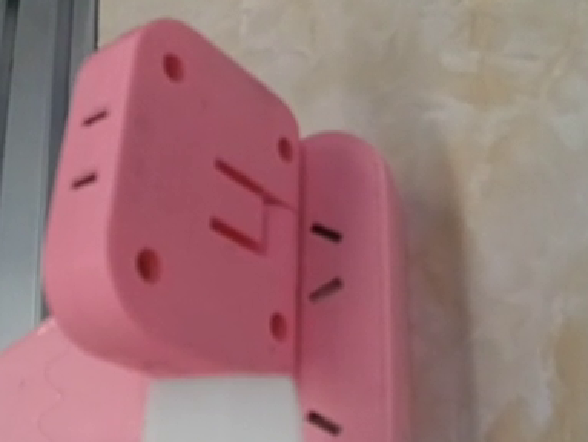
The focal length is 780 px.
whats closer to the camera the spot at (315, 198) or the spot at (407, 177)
The spot at (315, 198).
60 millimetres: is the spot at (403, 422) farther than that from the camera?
Yes.
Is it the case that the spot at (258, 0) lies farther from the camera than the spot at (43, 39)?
No.
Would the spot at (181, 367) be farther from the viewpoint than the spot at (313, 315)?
No.
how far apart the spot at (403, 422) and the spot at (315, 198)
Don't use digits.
Fifty-two millimetres.
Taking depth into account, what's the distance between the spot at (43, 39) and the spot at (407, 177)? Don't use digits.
One hundred sixty-nine millimetres.
